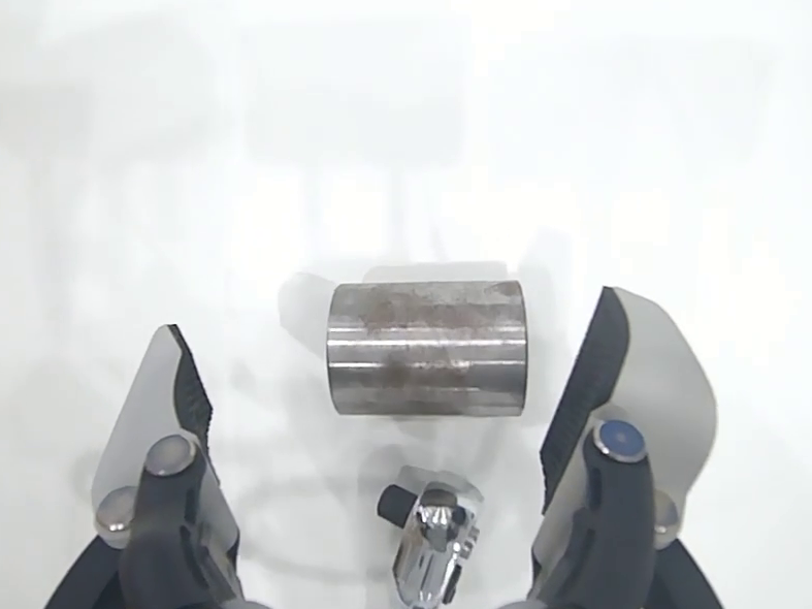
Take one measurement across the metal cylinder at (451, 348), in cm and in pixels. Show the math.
Actual span ~ 5.0 cm
Edges: (326, 348), (526, 348)
Span in the image = 526 - 326 = 200 px
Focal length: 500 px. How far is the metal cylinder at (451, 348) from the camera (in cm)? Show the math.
Distance = focal length * actual span / span in the image = 500 * 5.0 / 200 = 12.5 cm
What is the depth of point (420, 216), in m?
0.151
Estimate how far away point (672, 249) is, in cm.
14.6
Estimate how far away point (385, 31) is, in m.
0.140
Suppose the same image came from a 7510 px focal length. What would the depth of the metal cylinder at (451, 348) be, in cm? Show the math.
Distance = focal length * actual span / span in the image = 7510 * 5.0 / 200 = 187.8 cm
